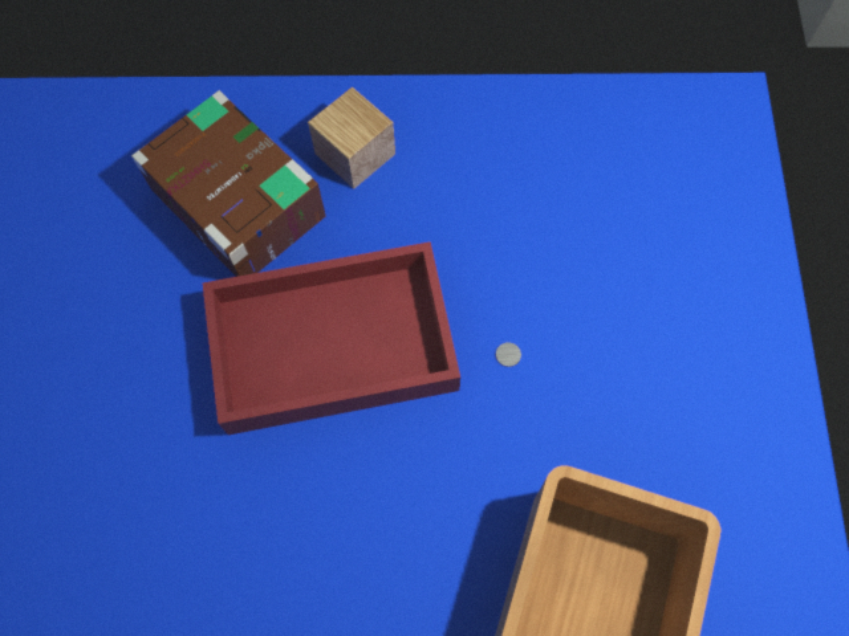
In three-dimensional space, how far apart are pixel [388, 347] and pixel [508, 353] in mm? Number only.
109

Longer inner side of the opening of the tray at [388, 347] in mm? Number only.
190

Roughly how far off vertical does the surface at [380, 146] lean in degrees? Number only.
0

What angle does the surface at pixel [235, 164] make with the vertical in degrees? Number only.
90

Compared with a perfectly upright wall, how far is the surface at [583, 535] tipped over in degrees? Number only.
90

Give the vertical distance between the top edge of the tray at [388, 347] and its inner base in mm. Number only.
31

